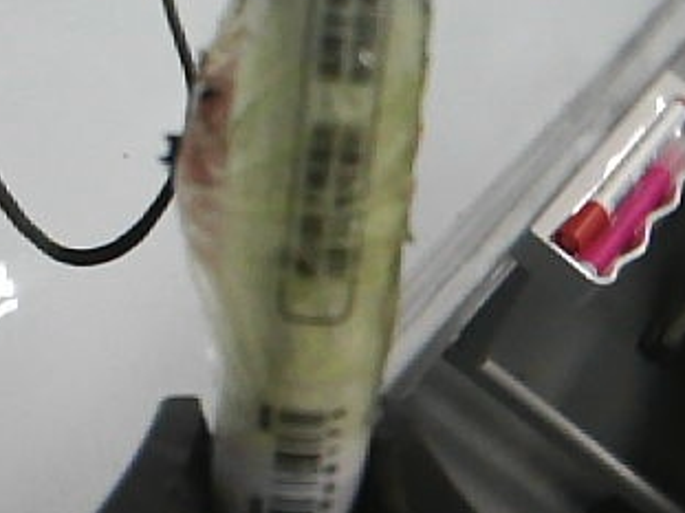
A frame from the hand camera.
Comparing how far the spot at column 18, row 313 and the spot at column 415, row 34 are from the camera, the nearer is the spot at column 415, row 34.
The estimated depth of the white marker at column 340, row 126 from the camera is 3 inches.
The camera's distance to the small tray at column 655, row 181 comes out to 25 inches.
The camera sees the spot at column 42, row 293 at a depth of 10 inches.
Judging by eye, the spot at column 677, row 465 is 55 inches from the camera.
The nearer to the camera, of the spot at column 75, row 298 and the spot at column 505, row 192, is the spot at column 75, row 298.
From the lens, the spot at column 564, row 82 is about 16 inches away.
